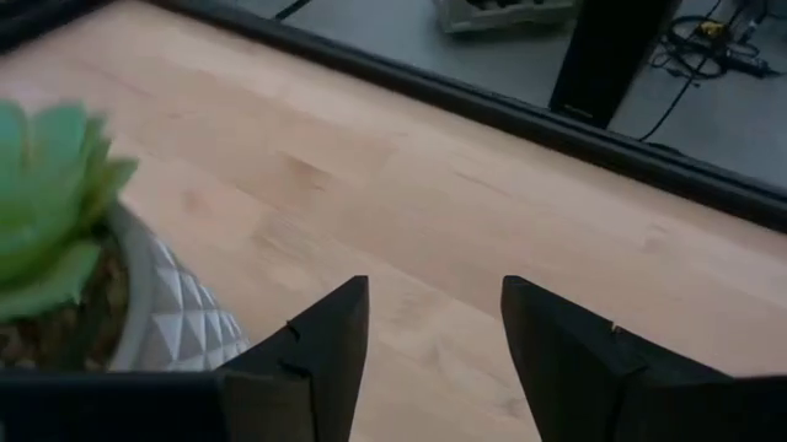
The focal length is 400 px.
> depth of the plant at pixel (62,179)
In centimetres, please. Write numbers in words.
ten centimetres
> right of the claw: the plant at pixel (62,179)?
no
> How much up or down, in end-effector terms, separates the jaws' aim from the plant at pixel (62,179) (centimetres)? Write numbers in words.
up: three centimetres
